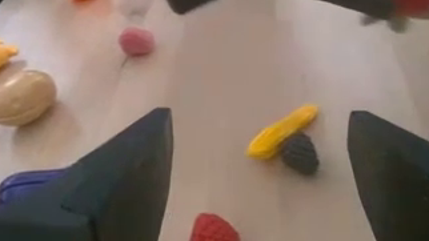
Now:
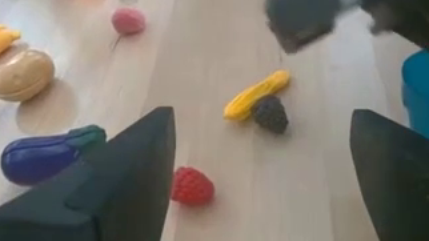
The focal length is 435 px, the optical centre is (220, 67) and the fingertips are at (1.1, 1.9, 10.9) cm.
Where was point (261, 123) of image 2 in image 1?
[289, 162]
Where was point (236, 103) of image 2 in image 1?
[261, 139]
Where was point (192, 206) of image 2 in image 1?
out of view
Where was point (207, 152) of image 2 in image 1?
[229, 195]
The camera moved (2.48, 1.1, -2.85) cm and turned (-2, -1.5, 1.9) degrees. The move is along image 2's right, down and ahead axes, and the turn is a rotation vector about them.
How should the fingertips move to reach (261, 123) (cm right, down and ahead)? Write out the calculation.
In image 1: (289, 162)
Lens distortion: small
Corrected for the turn = (289, 162) rotated by (2, 1.5, -1.9) degrees = (303, 144)
Shift in x = 303 − 261 = 42 px
Pixels from centre = 303 − 220 = 83 px
Depth = (focal length × move right − pixels from centre × move ahead) ÷ shift = (435 × 2.48 − 83 × (-2.85)) ÷ 42 = (1078.8 − (-236.55)) ÷ 42 = 1315.35 ÷ 42 = 31.3 cm
Right of the camera = (x − centre x) × depth ÷ focal length = (261 − 220) × 31.3 ÷ 435 = 3.0 cm
Down from the camera = (y − centre y) × depth ÷ focal length = (123 − 67) × 31.3 ÷ 435 = 4.0 cm
From the fingertips = (right, down, depth) − fingertips = (3.0, 4.0, 31.3) − (1.1, 1.9, 10.9) = (1.9, 2.1, 20.4) cm
Would closing now pinch that exact spot? no
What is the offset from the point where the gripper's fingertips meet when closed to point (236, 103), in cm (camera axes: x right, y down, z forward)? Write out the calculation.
In image 1: (261, 139)
Lens distortion: small
Corrected for the turn = (261, 139) rotated by (2, 1.5, -1.9) degrees = (274, 122)
Shift in x = 274 − 236 = 38 px
Pixels from centre = 274 − 220 = 54 px
Depth = (focal length × move right − pixels from centre × move ahead) ÷ shift = (435 × 2.48 − 54 × (-2.85)) ÷ 38 = (1078.8 − (-153.9)) ÷ 38 = 1232.7 ÷ 38 = 32.4 cm
Right of the camera = (x − centre x) × depth ÷ focal length = (236 − 220) × 32.4 ÷ 435 = 1.2 cm
Down from the camera = (y − centre y) × depth ÷ focal length = (103 − 67) × 32.4 ÷ 435 = 2.7 cm
From the fingertips = (right, down, depth) − fingertips = (1.2, 2.7, 32.4) − (1.1, 1.9, 10.9) = (0.1, 0.8, 21.5) cm
Would closing now pinch that exact spot? no
